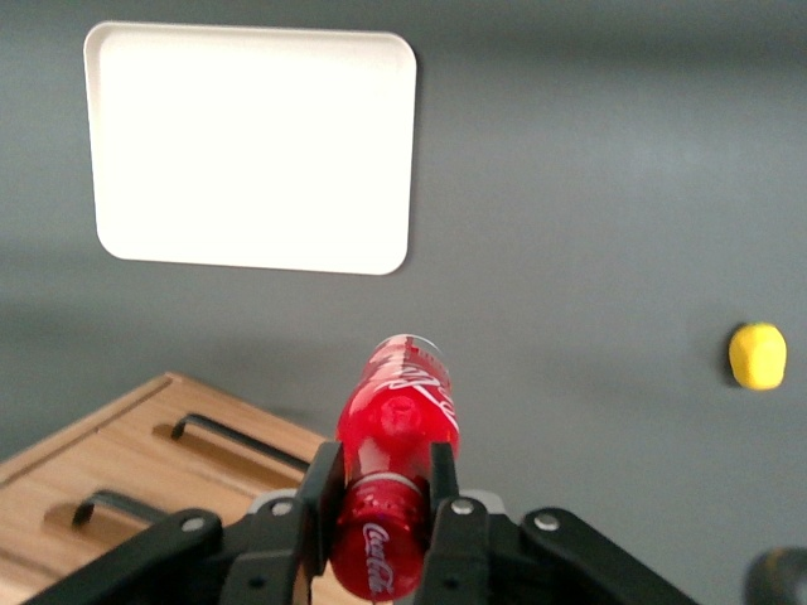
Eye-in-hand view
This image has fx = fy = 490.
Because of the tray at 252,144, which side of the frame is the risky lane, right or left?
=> left
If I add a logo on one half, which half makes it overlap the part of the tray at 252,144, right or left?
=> left
